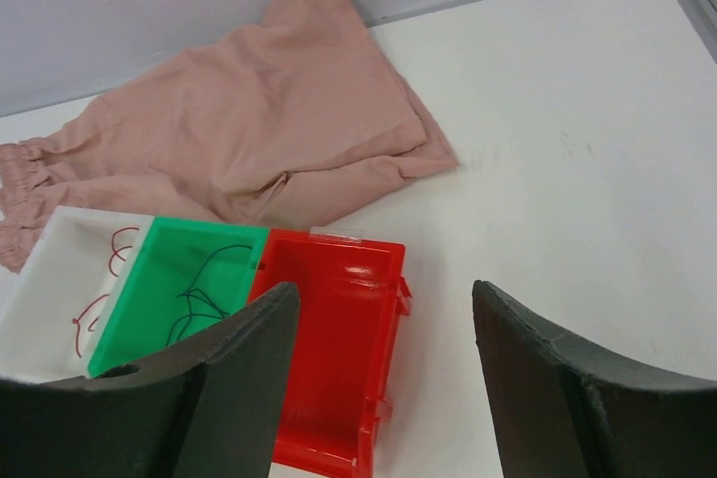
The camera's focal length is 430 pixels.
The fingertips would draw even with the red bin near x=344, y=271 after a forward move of 14.4 centimetres.
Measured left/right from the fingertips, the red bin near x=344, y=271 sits 3.8 centimetres to the left.
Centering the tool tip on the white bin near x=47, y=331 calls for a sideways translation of 33.5 centimetres to the left.
